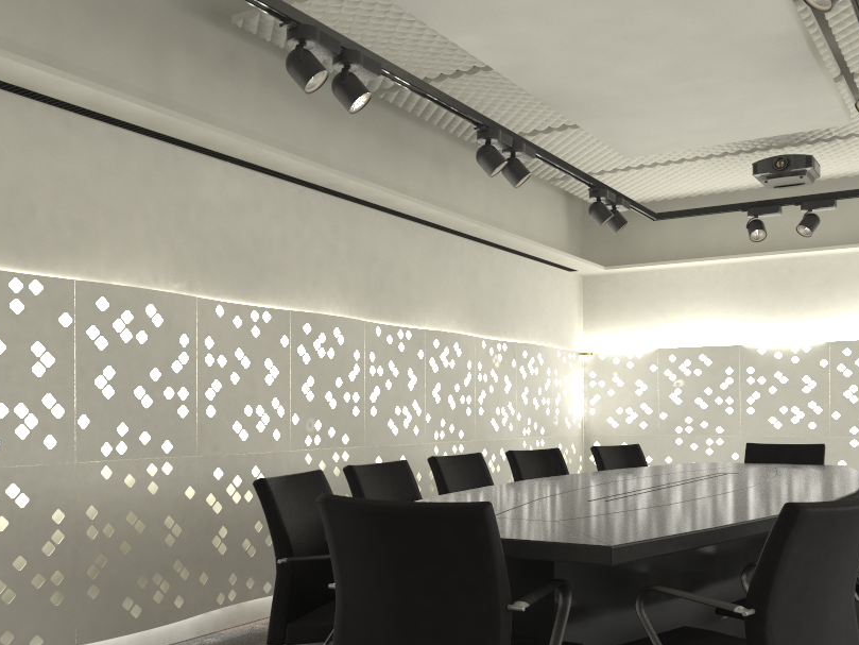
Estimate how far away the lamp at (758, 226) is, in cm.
524.0
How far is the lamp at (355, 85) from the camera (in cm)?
299.1
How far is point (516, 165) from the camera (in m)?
3.929
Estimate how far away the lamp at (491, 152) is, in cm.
380.2
